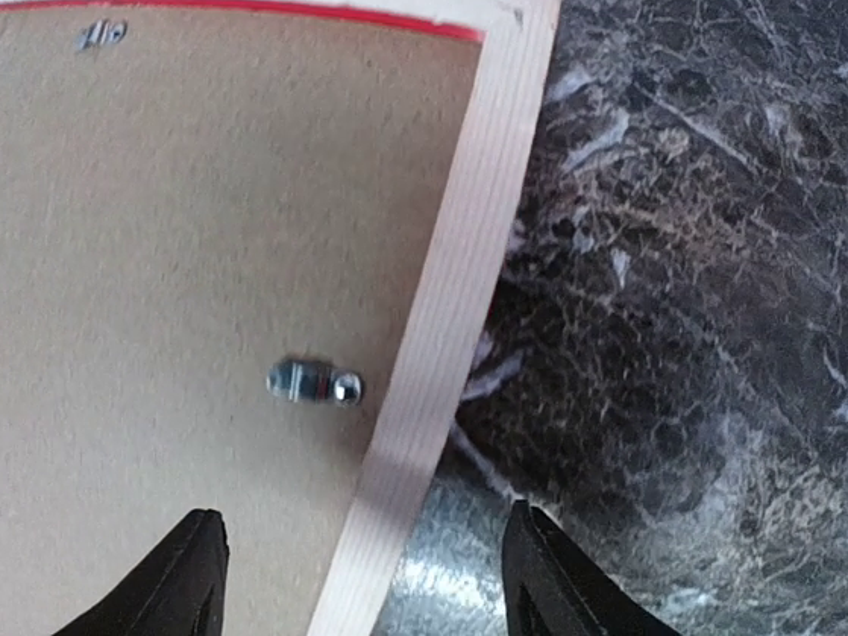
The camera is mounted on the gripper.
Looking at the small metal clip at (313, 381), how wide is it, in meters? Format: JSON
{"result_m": 0.011}
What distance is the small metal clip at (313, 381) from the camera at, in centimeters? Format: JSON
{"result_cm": 12.8}
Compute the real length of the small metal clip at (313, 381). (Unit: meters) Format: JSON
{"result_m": 0.025}
